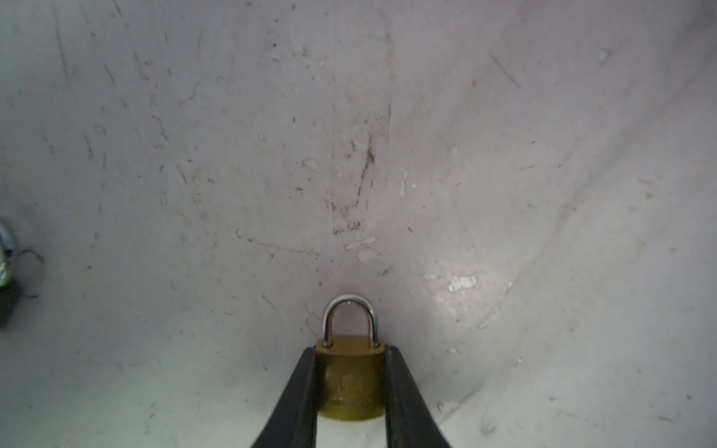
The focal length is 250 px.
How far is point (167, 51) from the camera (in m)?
0.09
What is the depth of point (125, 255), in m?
0.10
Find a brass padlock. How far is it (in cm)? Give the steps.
Location: (349, 357)
Endpoints: (316, 357), (384, 357)
Apparent span = 384 - 316 = 68 px
True span ~ 2.4 cm
Distance = focal length * true span / apparent span = 250 * 2.4 / 68 = 8.8 cm
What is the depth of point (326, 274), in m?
0.10
